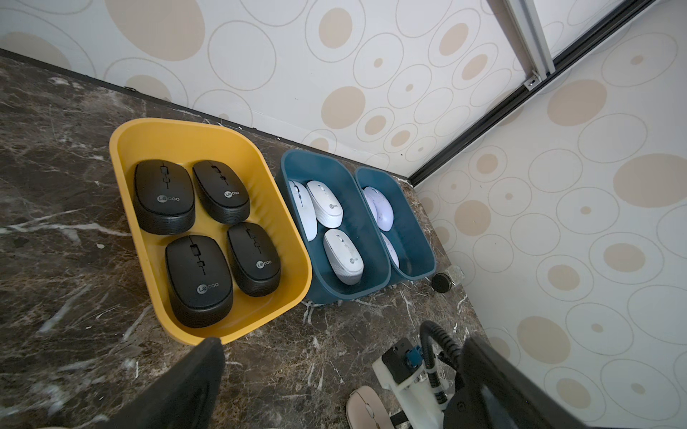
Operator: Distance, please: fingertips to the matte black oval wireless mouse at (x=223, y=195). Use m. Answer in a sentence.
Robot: The matte black oval wireless mouse at (x=223, y=195) sits 0.279 m from the gripper's fingertips.
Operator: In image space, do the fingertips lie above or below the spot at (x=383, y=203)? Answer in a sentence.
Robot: In the 2D image, the fingertips are below the spot at (x=383, y=203).
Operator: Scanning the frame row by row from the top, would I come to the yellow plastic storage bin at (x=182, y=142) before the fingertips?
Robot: Yes.
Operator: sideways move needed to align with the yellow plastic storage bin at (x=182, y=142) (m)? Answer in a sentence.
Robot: The left-right offset of the yellow plastic storage bin with respect to the end effector is 0.203 m left.
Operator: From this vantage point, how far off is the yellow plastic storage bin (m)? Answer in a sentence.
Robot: The z-distance from the camera to the yellow plastic storage bin is 0.309 m.
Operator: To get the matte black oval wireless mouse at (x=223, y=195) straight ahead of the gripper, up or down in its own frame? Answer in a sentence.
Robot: For pointing at the matte black oval wireless mouse at (x=223, y=195), the required vertical shift in the tool frame is down.
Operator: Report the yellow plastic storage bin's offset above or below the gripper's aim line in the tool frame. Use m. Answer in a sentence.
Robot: Looking through the wrist camera, the vertical separation between the gripper's forward line and the yellow plastic storage bin is 0.026 m up.
